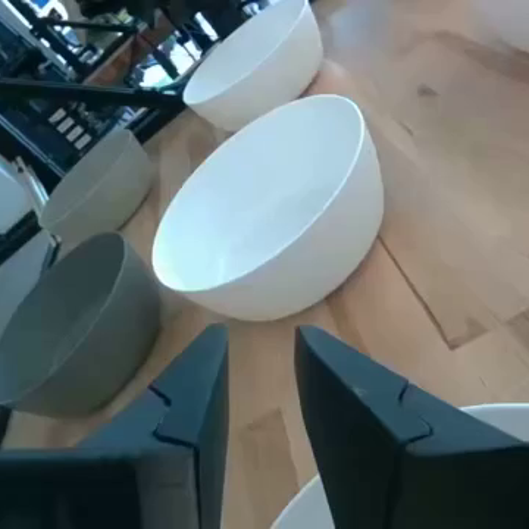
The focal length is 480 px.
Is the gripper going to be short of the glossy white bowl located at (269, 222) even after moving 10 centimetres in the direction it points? yes
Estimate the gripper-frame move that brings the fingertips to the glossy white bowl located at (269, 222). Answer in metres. 0.020 metres right / 0.041 metres down / 0.251 metres forward
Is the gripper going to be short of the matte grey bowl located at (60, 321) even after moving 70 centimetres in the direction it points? no
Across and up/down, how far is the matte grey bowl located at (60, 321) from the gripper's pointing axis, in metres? 0.166 metres left / 0.150 metres down
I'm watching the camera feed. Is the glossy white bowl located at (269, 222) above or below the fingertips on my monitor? above
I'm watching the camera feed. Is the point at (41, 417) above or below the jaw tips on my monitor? below
